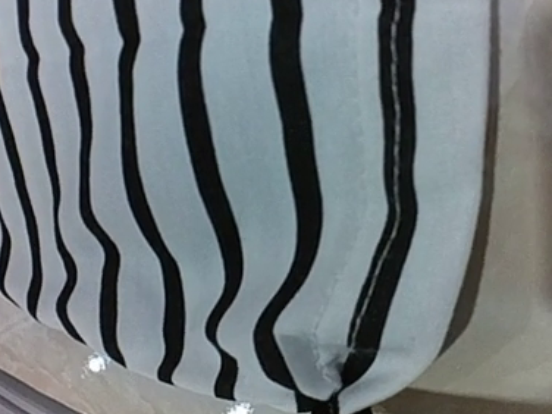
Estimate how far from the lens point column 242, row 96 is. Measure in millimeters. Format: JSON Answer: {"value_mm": 86}
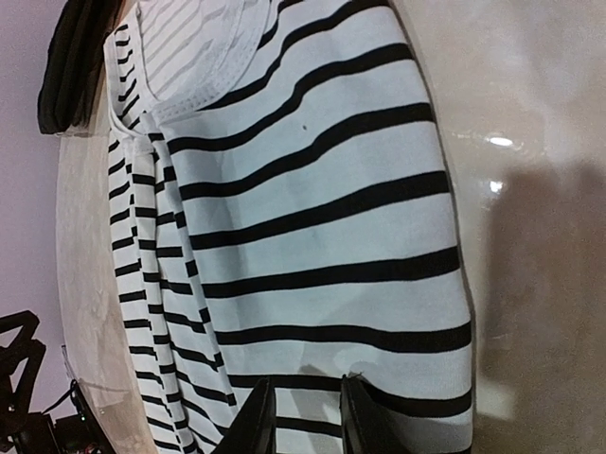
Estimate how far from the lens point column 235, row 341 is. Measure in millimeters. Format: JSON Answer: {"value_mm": 125}
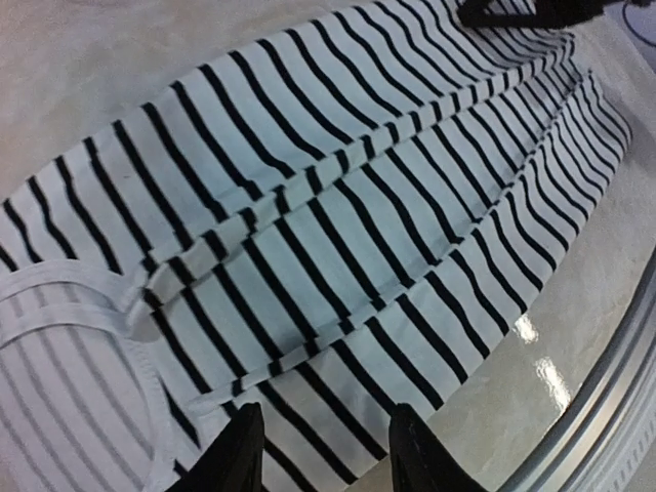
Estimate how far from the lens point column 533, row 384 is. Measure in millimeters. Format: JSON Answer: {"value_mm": 174}
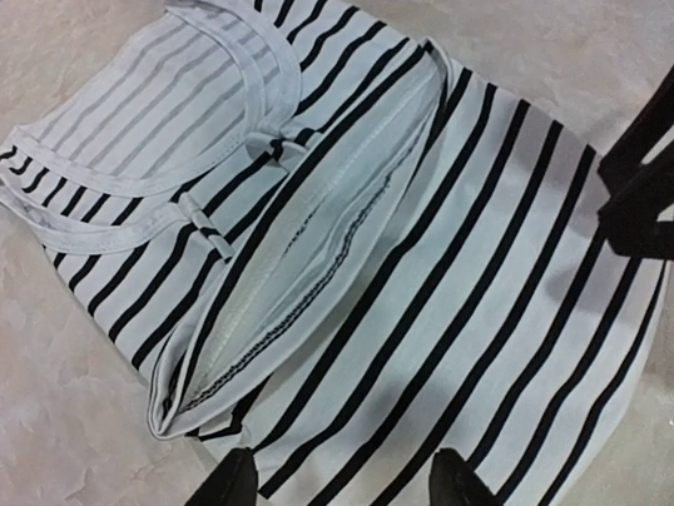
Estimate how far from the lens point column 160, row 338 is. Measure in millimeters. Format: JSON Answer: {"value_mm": 185}
